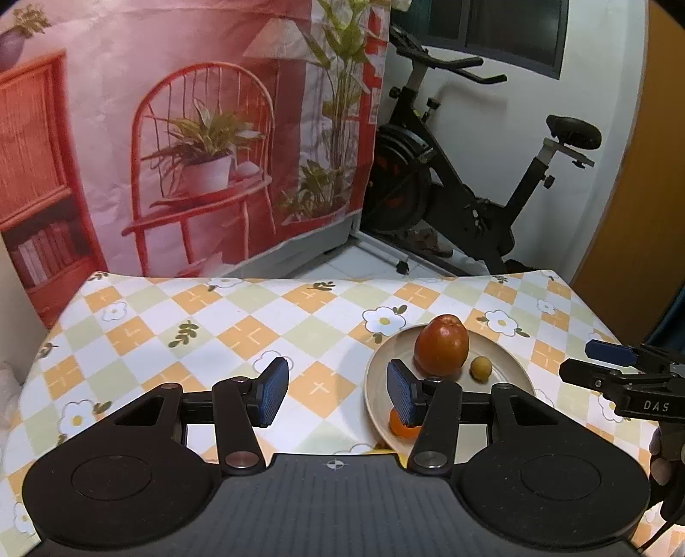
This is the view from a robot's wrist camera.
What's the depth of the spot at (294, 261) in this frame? 46.5 inches or so.
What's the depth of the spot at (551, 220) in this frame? 46.2 inches or so.
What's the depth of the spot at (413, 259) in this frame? 55.3 inches or so.
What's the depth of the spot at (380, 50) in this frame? 35.8 inches or so.
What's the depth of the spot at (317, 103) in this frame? 34.1 inches or so.
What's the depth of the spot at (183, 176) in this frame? 26.2 inches or so.
